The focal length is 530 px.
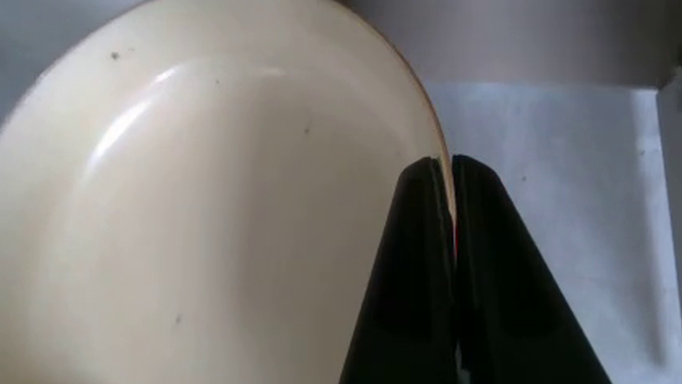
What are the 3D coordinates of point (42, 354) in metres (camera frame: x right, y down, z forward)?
(-0.091, 0.050, 0.175)

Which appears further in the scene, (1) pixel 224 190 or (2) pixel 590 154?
(2) pixel 590 154

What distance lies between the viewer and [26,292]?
0.180 metres

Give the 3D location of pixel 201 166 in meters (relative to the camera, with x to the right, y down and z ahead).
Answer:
(-0.046, -0.009, 0.185)

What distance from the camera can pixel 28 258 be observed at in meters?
0.183

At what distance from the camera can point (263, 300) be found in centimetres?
17.4

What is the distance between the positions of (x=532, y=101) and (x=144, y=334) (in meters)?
0.637

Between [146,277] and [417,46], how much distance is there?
0.544m

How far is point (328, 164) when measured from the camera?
0.553 feet

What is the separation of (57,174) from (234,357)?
3.34 inches

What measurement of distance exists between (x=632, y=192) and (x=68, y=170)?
2.245ft

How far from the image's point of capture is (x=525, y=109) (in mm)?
714

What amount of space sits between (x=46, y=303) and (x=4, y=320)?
0.011m

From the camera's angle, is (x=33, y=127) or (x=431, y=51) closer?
(x=33, y=127)

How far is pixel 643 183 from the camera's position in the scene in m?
0.667

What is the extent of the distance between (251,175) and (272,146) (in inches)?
0.47

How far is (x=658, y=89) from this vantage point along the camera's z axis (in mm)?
566

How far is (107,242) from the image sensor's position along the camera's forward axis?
0.613 feet

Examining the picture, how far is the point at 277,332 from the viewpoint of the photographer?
170mm

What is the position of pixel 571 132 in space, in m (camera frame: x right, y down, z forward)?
(0.319, -0.083, 0.699)

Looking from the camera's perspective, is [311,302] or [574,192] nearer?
[311,302]
